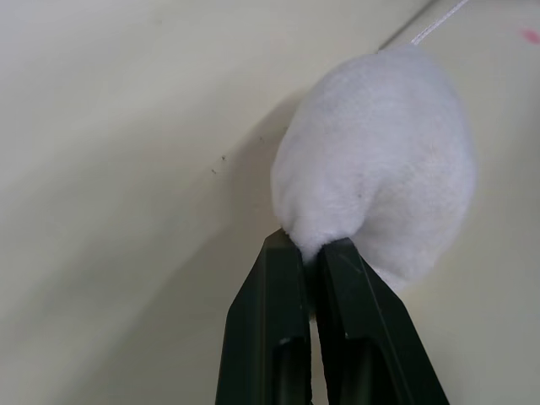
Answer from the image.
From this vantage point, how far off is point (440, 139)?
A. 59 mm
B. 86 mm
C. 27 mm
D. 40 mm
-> B. 86 mm
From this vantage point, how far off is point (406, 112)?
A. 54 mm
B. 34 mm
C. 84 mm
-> C. 84 mm
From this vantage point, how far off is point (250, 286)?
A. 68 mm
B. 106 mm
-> A. 68 mm
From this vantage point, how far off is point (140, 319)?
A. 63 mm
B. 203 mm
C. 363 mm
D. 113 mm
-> D. 113 mm
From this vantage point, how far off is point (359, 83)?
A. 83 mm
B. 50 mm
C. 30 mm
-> A. 83 mm
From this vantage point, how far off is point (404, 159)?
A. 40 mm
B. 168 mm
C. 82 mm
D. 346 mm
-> C. 82 mm
